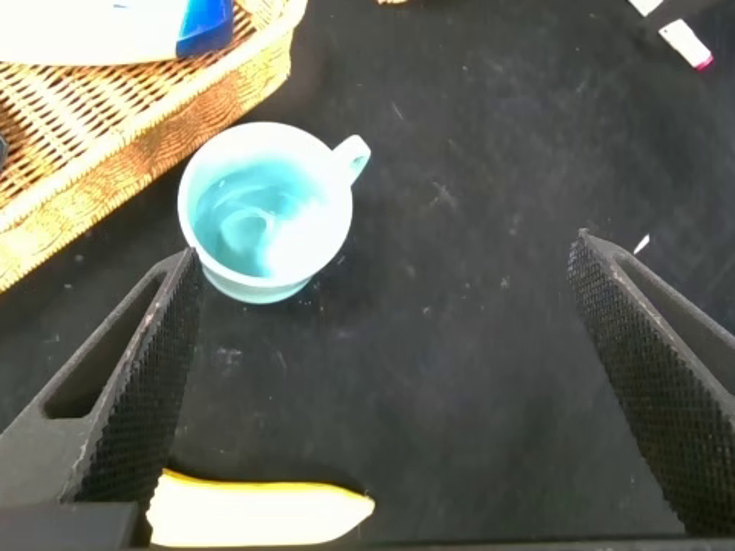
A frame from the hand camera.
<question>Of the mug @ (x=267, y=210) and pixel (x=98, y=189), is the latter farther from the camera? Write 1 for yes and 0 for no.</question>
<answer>0</answer>
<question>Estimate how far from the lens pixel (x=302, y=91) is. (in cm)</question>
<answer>34.4 cm</answer>
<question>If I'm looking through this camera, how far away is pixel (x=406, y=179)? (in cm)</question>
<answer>35.1 cm</answer>
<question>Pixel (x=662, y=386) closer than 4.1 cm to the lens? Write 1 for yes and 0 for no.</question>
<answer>0</answer>
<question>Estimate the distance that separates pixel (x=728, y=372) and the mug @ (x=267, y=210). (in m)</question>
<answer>0.262 m</answer>
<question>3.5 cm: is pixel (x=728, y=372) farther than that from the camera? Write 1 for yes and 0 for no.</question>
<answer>1</answer>
